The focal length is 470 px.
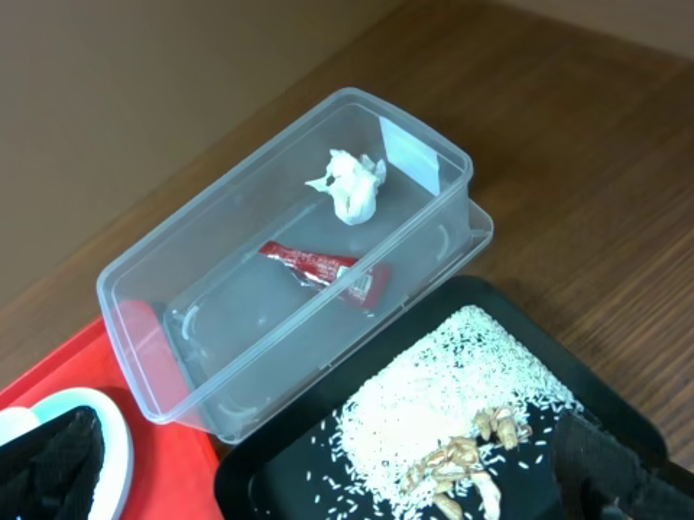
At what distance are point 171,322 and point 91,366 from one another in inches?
4.16

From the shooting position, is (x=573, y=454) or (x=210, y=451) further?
(x=210, y=451)

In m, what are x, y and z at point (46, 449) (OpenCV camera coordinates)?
(-0.049, 0.031, 0.074)

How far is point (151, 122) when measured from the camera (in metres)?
0.592

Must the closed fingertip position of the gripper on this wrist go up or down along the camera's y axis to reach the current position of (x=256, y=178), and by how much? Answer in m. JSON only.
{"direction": "up", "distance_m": 0.117}

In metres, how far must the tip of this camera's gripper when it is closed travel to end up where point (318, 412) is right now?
0.311

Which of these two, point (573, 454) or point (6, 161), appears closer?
point (573, 454)

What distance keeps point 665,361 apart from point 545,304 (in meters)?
0.090

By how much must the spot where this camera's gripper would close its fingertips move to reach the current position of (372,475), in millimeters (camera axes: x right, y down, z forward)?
(23, 130, 263)

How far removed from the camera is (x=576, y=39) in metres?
0.552

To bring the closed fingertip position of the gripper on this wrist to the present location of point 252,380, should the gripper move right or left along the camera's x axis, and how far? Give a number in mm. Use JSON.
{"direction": "left", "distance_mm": 70}

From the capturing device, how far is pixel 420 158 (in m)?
0.437

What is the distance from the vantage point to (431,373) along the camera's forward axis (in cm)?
38.9

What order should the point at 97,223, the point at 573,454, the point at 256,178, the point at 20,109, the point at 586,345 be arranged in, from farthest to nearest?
the point at 97,223, the point at 20,109, the point at 256,178, the point at 586,345, the point at 573,454

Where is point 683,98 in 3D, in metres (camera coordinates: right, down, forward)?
(0.325, -0.156, 0.464)

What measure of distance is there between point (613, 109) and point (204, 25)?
46.8cm

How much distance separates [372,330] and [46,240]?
1.534ft

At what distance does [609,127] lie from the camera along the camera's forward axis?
47.2cm

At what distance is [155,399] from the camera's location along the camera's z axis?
342 mm

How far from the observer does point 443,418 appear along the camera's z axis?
366mm

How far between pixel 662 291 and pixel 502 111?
0.832ft

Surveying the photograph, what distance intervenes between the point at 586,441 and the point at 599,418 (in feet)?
0.958

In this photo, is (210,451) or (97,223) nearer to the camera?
(210,451)

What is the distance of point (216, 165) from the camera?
0.632 m

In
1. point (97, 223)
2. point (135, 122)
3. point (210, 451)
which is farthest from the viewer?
point (97, 223)

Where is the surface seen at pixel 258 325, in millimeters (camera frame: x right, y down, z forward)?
(-89, 65, 465)

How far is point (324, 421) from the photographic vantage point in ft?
1.290
